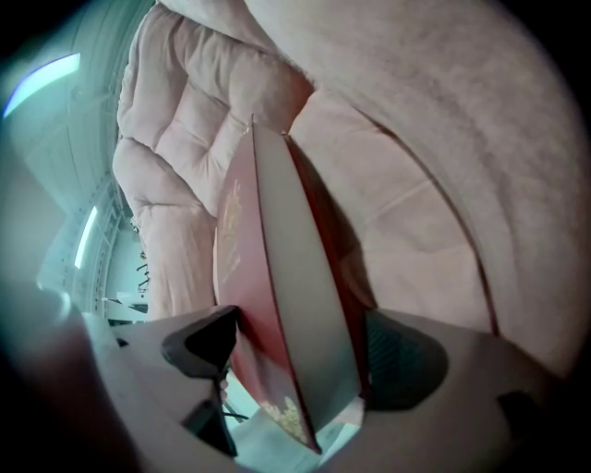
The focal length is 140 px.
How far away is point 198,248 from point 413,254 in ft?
1.169

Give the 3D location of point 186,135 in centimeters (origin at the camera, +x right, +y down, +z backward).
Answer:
(-24.5, -22.9, -22.1)

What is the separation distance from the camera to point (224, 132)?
0.214m

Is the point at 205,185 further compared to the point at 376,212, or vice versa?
the point at 205,185

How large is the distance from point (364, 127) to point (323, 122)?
4.9 cm

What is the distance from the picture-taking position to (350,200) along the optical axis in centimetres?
10.1

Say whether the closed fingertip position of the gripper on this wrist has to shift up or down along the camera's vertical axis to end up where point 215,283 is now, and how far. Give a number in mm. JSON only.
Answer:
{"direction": "down", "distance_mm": 43}

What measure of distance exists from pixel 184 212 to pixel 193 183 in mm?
75

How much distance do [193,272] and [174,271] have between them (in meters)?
0.041

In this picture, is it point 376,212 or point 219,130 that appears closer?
point 376,212

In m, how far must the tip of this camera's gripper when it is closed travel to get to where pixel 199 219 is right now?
0.323

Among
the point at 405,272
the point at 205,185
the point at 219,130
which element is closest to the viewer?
the point at 405,272

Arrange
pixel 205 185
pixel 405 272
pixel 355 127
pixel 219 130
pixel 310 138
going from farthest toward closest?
pixel 205 185, pixel 219 130, pixel 310 138, pixel 355 127, pixel 405 272

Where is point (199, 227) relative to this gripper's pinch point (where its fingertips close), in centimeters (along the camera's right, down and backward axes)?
(-22.7, -7.8, -19.1)

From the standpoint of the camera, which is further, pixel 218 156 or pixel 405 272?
pixel 218 156

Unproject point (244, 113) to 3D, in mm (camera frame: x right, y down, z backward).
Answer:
(-83, -197, -170)

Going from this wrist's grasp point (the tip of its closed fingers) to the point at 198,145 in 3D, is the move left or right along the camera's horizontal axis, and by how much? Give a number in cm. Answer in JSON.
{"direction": "left", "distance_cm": 21.4}

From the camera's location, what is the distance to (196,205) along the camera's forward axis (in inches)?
12.32

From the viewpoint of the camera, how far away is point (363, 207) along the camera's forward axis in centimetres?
9.1

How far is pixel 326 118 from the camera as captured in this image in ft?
0.358

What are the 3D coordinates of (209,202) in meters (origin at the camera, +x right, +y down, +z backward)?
(-0.210, -0.084, -0.298)

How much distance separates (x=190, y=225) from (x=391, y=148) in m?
0.379

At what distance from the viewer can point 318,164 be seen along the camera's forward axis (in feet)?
0.402

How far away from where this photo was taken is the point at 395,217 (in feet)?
0.233

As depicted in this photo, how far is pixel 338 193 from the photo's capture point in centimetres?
11.0

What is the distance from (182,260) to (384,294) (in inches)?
13.47

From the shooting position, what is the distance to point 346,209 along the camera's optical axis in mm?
107
